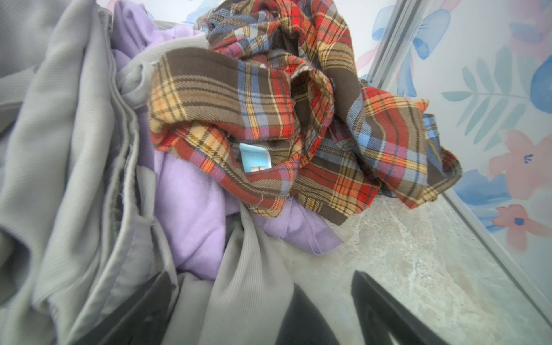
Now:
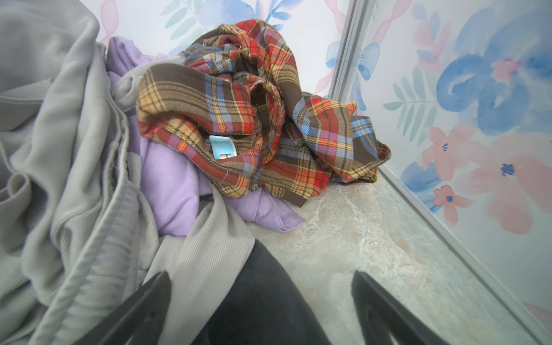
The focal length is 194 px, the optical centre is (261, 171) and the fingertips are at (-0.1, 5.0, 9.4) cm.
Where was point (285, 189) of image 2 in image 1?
[323, 203]
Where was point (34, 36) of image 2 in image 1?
[11, 3]
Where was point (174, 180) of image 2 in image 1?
[196, 205]
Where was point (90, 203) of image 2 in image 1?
[83, 266]
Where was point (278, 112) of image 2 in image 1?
[326, 111]
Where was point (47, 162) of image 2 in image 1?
[26, 202]
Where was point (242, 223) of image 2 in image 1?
[275, 254]
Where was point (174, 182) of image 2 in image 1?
[197, 208]
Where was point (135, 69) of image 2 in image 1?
[146, 50]
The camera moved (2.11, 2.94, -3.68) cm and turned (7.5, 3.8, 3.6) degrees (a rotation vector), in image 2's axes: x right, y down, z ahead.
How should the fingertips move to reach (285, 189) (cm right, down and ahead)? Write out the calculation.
Same point in image 1: (323, 203)
Lens distortion: small
Corrected for the turn = (323, 203) rotated by (-7.5, -3.8, -3.6) degrees = (313, 225)
Disparity in y = 225 − 189 = 36 px
Pixels from centre = 225 − 171 = 54 px
Depth = (focal length × move down − pixels from centre × move ahead) / disparity = (194 × 2.94 − 54 × (-3.68)) / 36 = (570.36 − (-198.72)) / 36 = 769.08 / 36 = 21.4 cm
Right of the camera ≈ 2.7 cm
Down from the camera ≈ 1.8 cm
From the fingertips = (right, down, depth) − fingertips = (2.7, 1.8, 21.4) − (-0.1, 5.0, 9.4) = (2.8, -3.2, 12.0) cm
If I closed now, would that point be between the fingertips? no
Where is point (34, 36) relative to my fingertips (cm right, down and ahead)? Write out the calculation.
Same point in image 1: (11, 3)
Lens distortion: small
Corrected for the turn = (11, 3) rotated by (-7.5, -3.8, -3.6) degrees = (-9, 46)
Disparity in x = -9 − 34 = -43 px
Pixels from centre = -9 − 261 = -270 px
Depth = (focal length × move right − pixels from centre × move ahead) / disparity = (194 × 2.11 − (-270) × (-3.68)) / (-43) = (409.34 − 993.6) / (-43) = -584.26 / (-43) = 13.6 cm
Right of the camera ≈ -15.9 cm
Down from the camera ≈ -9.0 cm
From the fingertips = (right, down, depth) − fingertips = (-15.9, -9.0, 13.6) − (-0.1, 5.0, 9.4) = (-15.8, -14.0, 4.2) cm
If I closed now, would that point be between the fingertips? no
